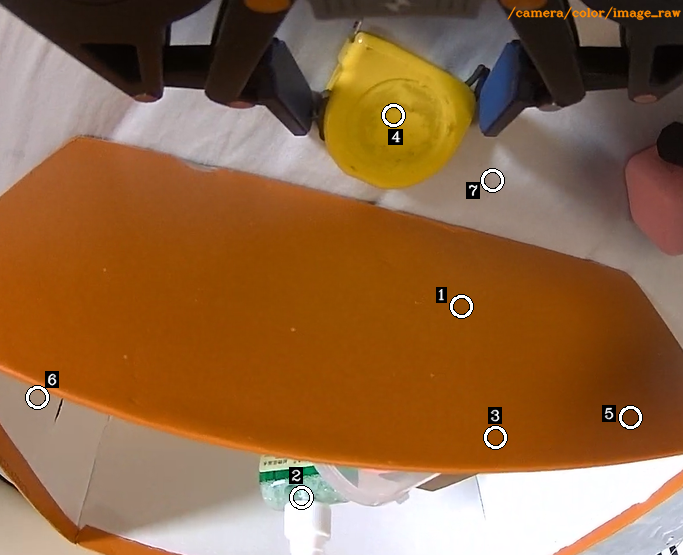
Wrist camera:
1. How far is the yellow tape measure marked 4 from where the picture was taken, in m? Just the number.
0.121
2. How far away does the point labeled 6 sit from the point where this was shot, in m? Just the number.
0.170
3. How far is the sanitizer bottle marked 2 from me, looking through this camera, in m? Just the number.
0.189
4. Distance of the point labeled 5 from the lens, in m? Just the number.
0.114
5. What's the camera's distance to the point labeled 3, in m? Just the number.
0.099
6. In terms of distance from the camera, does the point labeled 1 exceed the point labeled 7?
No
